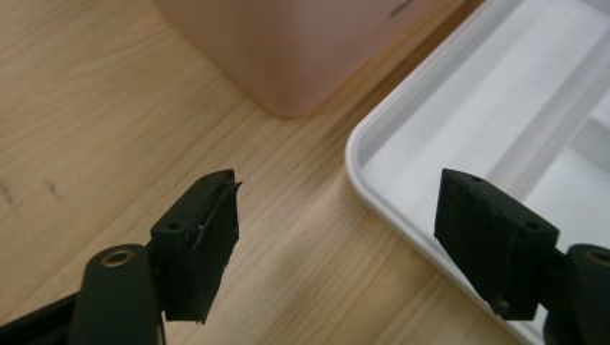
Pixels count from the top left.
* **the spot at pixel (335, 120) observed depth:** 186 millimetres
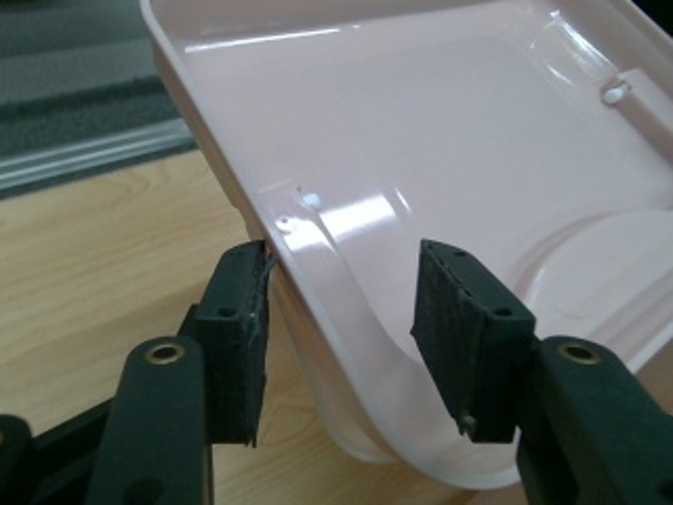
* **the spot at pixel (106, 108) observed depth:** 1132 millimetres
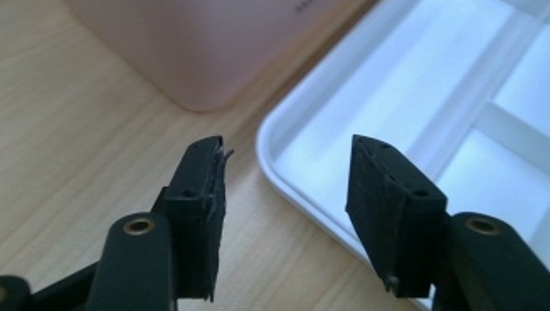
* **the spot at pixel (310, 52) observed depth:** 235 millimetres
